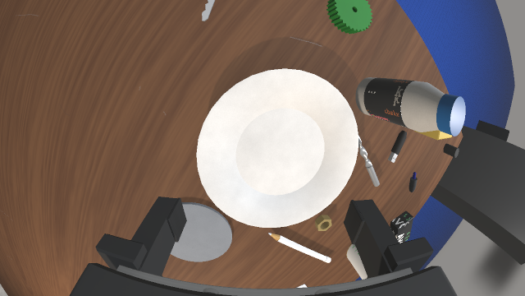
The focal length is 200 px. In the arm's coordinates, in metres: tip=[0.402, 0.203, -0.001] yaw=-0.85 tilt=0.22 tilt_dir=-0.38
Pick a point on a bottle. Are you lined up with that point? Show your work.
Bottle: pixel (411, 104)
Going straight down, the gripper lands at: (245, 151)
Offset right in the image ≈ 0.120 m
Offset up in the image ≈ 0.057 m
Image right, in the arm's axes = (cos(yaw), sin(yaw)) = (cos(-0.85), sin(-0.85)) = (0.660, -0.751)
Image up, in the arm's axes = (-sin(yaw), cos(yaw)) = (0.751, 0.660)
Move = offset right · image right + offset up · image up = 0.120 · (0.660, -0.751) + 0.057 · (0.751, 0.660) = (0.122, -0.052) m
Target = tip + move = (0.402, 0.203) + (0.122, -0.052) = (0.524, 0.151) m
Length of the move = √(0.122² + (-0.052)²) = 0.133 m
Lined up (within 0.02 m)? 0.133 ≥ 0.02, so no
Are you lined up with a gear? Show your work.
Gear: pixel (349, 17)
Going straight down, the gripper lands at: (245, 151)
Offset right in the image ≈ 0.098 m
Offset up in the image ≈ 0.135 m
Image right, in the arm's axes = (cos(yaw), sin(yaw)) = (cos(-0.85), sin(-0.85)) = (0.660, -0.751)
Image up, in the arm's axes = (-sin(yaw), cos(yaw)) = (0.751, 0.660)
Move = offset right · image right + offset up · image up = 0.098 · (0.660, -0.751) + 0.135 · (0.751, 0.660) = (0.166, 0.016) m
Target = tip + move = (0.402, 0.203) + (0.166, 0.016) = (0.568, 0.219) m
Length of the move = √(0.166² + 0.016²) = 0.167 m
Lined up (within 0.02 m)? 0.167 ≥ 0.02, so no
